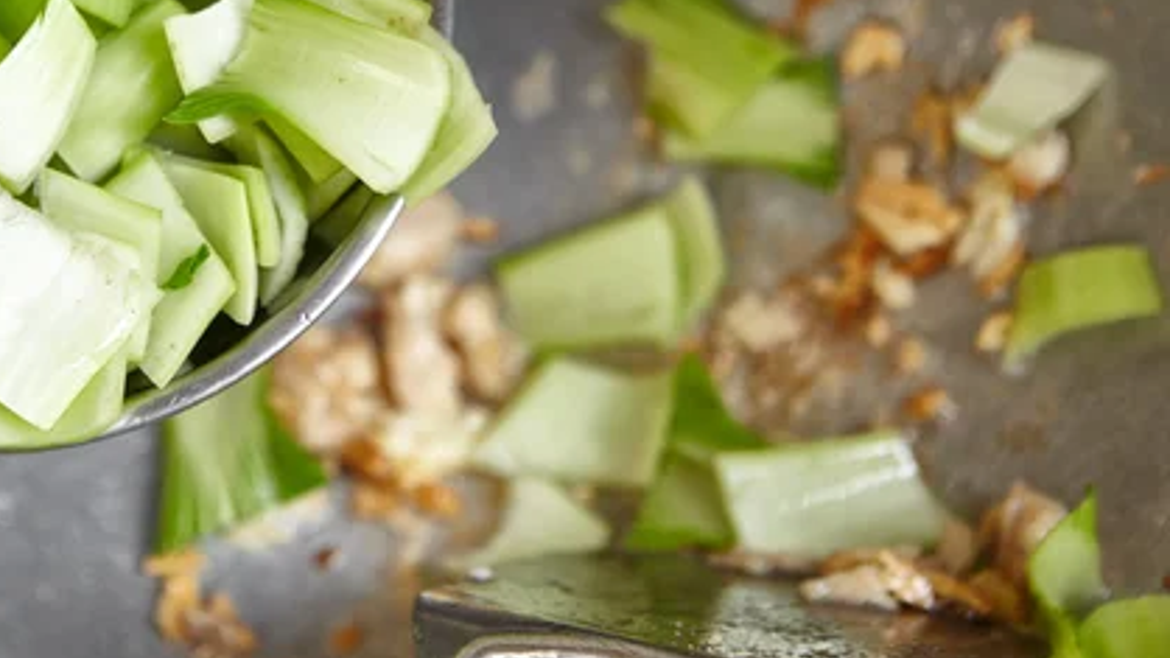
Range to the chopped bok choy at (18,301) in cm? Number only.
42.1

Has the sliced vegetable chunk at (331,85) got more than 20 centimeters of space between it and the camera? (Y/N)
Y.

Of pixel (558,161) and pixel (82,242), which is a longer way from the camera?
pixel (558,161)

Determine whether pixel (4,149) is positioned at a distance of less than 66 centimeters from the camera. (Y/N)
Y.

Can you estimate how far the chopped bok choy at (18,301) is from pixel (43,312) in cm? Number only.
0.5

